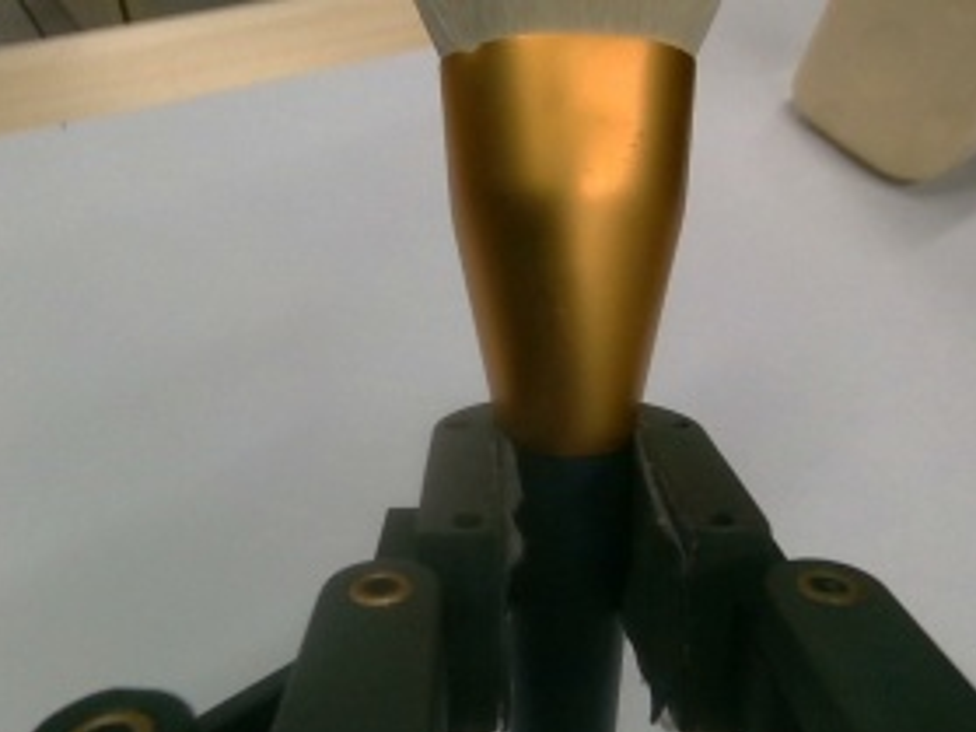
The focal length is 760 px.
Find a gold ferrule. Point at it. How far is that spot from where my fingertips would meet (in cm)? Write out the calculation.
Where the fingertips would meet: pixel (555, 471), depth ≈ 11.4 cm
Gold ferrule: pixel (564, 103), depth ≈ 6.8 cm
Ahead = object depth - fingertip depth = 6.8 - 11.4 = -4.6 cm
Right of the fingertips ≈ -0.3 cm
Down from the fingertips ≈ -3.6 cm
Total distance = √(ahead² + right² + down²) = √((-4.6)² + (-0.3)² + (-3.6)²) = 5.8 cm
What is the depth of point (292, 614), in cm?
19.0
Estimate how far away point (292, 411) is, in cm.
22.5
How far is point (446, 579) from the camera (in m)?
0.069
